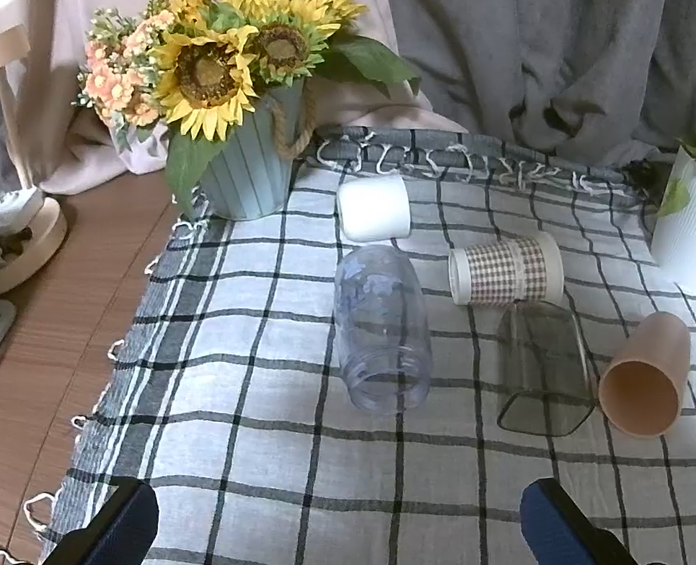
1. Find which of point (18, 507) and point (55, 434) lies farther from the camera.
Point (55, 434)
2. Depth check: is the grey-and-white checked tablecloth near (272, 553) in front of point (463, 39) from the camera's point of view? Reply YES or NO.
YES
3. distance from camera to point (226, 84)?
31.5 centimeters
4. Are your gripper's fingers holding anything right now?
No, they're empty.
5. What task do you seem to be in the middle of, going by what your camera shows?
Possibly picking up or standing up the toppled containers
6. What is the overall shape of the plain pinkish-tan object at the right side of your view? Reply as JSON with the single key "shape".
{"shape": "cylinder"}
